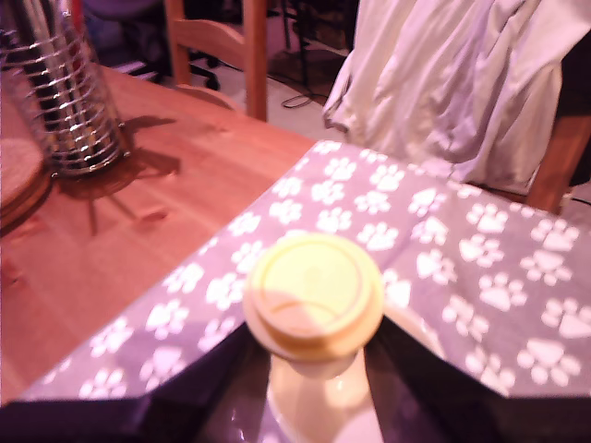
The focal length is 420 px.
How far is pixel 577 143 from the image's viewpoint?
1.445ft

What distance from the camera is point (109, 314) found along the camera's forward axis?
335 millimetres

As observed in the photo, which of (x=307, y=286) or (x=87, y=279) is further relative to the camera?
(x=87, y=279)

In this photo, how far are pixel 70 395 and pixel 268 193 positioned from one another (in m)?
0.240

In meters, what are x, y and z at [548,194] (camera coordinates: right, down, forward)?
(0.287, -0.036, 0.480)

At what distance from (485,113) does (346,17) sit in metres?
1.931

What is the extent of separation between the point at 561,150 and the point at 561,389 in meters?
0.297

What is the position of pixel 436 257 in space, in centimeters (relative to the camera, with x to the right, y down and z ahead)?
(10.7, 2.5, 32.4)

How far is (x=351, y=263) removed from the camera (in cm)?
10.9

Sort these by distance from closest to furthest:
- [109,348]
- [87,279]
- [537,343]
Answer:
[537,343] < [109,348] < [87,279]

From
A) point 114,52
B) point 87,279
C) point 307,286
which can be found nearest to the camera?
point 307,286

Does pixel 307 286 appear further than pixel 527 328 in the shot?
No

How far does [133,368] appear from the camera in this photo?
29.3 cm

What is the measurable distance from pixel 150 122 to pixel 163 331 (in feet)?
1.211

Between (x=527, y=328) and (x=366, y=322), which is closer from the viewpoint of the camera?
(x=366, y=322)

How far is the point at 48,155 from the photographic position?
0.473 metres

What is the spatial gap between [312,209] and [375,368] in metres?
0.297

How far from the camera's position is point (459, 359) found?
0.262 meters

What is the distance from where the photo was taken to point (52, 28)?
0.404 m

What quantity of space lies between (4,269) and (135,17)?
2.336 metres

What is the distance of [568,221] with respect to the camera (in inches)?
13.71

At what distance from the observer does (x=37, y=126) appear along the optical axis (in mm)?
454

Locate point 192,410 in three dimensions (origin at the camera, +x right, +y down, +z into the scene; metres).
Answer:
(-0.017, 0.029, 0.065)
